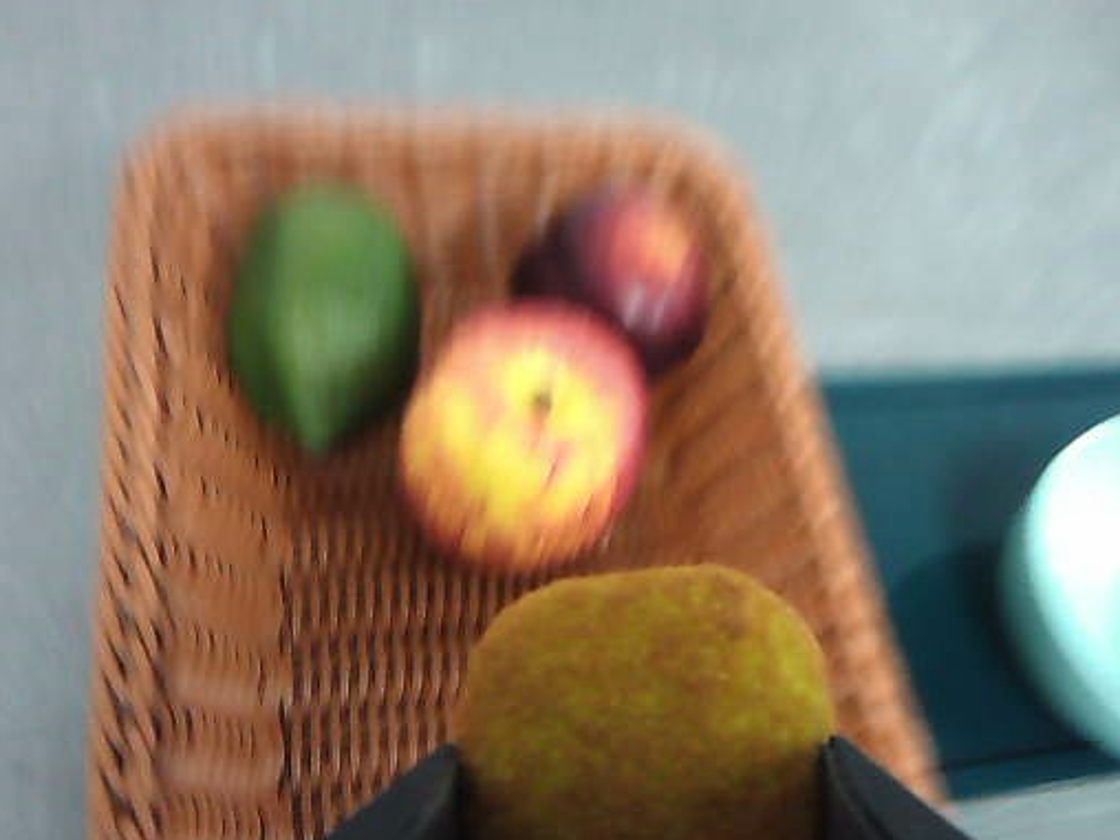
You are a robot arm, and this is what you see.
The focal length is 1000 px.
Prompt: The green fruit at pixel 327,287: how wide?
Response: 0.054 meters

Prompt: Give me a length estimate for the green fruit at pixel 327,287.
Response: 0.083 meters

